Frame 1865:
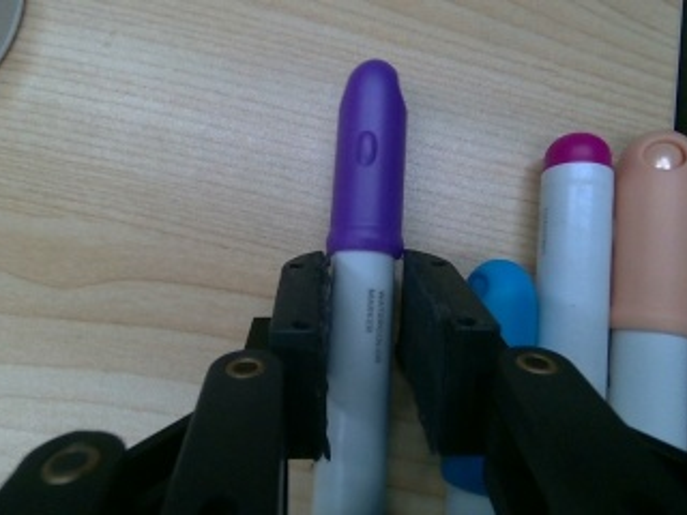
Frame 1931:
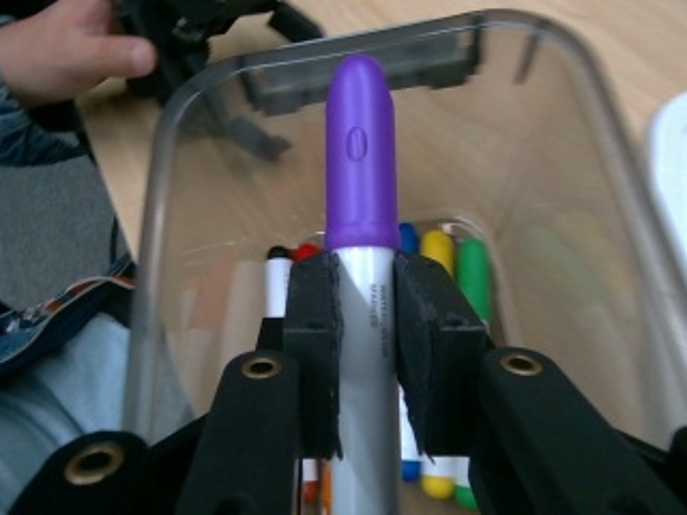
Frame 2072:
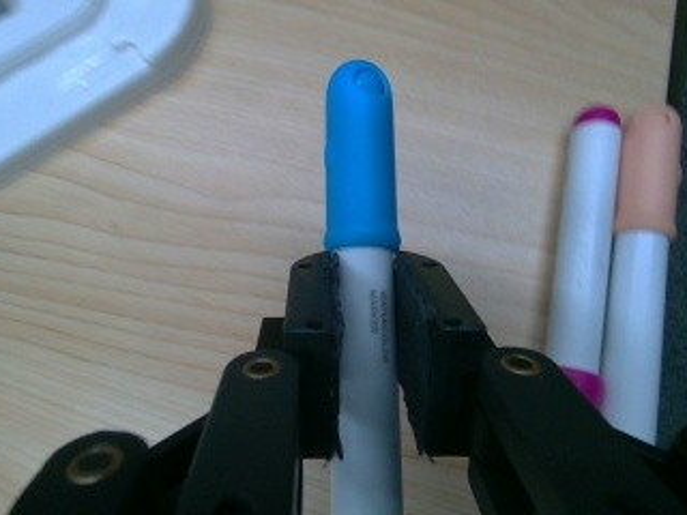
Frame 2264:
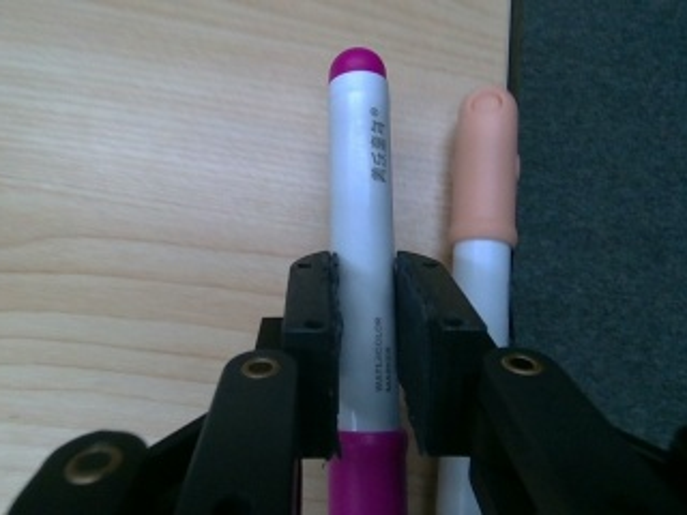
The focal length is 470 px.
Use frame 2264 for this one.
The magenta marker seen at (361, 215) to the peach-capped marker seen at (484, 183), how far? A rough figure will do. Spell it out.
four centimetres
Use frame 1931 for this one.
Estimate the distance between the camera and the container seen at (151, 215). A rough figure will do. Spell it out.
seventeen centimetres
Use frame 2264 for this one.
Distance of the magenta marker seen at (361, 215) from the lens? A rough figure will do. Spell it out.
ten centimetres
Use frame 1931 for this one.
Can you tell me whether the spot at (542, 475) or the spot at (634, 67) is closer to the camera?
the spot at (542, 475)
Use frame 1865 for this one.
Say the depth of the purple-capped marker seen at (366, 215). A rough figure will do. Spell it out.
nine centimetres
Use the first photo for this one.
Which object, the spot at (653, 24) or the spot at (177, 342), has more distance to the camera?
the spot at (653, 24)
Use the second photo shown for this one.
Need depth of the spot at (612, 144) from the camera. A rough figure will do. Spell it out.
fifteen centimetres
